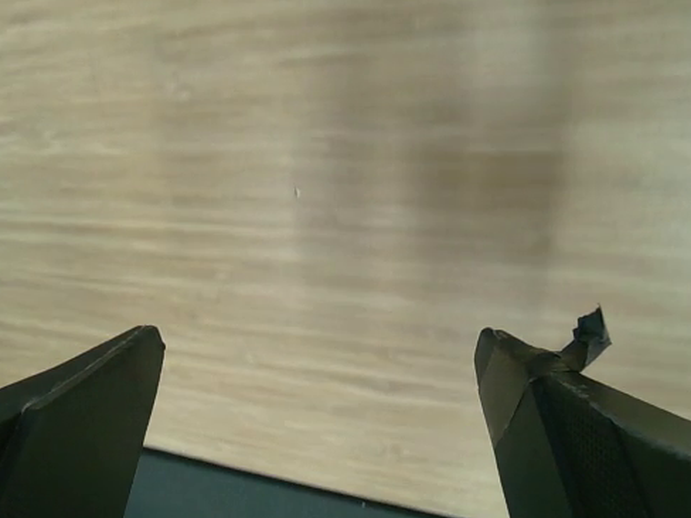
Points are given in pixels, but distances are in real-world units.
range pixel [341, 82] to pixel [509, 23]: 5.9 cm
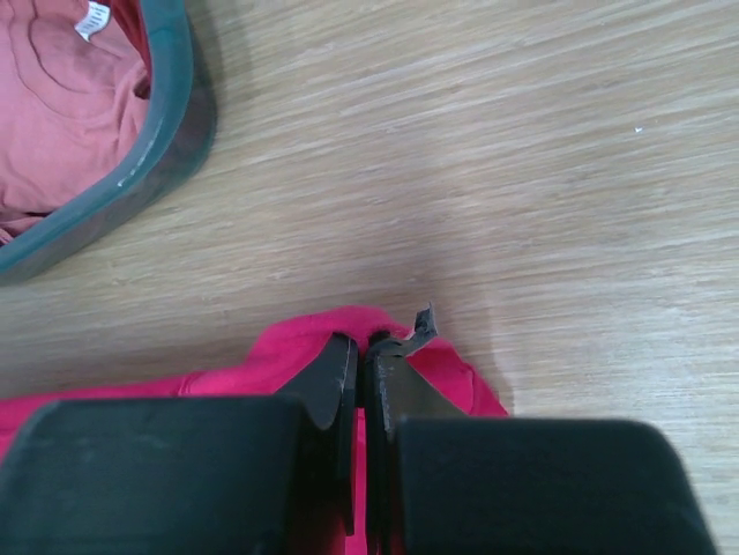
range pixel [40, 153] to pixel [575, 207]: 40.2 cm
